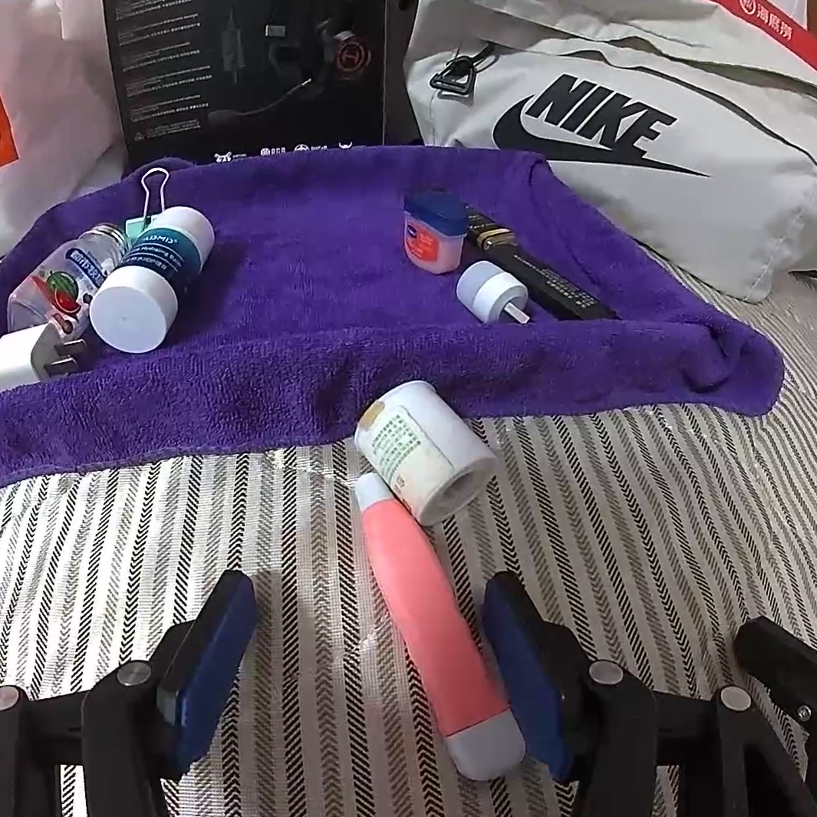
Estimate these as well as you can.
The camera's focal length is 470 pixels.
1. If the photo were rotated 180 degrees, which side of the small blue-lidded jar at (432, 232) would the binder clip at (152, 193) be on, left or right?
right
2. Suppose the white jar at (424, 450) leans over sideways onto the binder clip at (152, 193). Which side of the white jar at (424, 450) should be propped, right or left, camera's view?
left
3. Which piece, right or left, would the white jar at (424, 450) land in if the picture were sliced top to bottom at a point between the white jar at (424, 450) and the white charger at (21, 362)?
right
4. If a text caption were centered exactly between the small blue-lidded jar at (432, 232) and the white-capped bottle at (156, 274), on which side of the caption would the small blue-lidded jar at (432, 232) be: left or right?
right
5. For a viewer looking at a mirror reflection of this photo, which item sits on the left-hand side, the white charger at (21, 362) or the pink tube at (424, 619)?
the pink tube
